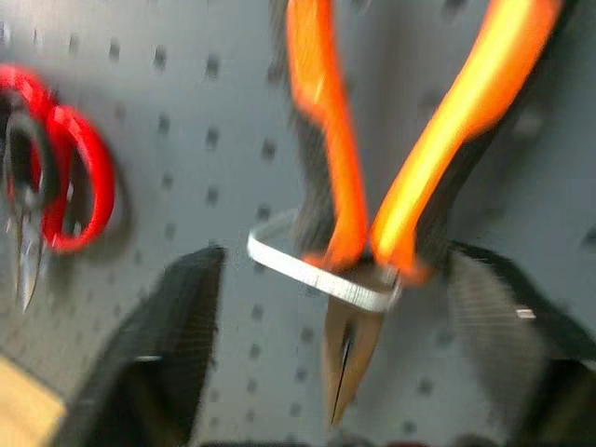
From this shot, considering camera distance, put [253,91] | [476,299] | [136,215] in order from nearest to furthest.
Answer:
[476,299]
[253,91]
[136,215]

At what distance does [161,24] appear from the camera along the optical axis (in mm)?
128

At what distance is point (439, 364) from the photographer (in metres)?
0.127

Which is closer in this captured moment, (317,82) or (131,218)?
(317,82)

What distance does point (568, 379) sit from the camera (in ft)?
0.198

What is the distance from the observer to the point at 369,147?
0.107 meters

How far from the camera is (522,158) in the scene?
93 mm

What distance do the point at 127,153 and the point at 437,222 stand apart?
133 mm

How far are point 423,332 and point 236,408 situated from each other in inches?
4.82

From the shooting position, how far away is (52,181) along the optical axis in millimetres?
161

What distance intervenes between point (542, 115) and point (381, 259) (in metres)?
0.052

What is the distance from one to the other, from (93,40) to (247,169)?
85 mm

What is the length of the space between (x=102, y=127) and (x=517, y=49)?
0.157m

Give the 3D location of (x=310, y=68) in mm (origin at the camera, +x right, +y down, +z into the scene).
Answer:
(4, -35, 83)

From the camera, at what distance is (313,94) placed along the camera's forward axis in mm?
83

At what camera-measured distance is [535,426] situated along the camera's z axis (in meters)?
0.066

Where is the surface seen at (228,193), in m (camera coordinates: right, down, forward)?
(-0.026, -0.012, 0.142)

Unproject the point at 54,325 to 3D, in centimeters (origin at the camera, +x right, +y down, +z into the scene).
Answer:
(-17.4, 7.4, 26.3)

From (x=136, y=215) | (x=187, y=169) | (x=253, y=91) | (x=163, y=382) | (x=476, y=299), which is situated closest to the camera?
(x=163, y=382)

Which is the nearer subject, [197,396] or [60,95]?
[197,396]

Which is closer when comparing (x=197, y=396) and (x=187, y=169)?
(x=197, y=396)

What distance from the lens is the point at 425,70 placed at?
95 mm

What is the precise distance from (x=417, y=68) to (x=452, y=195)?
35 mm
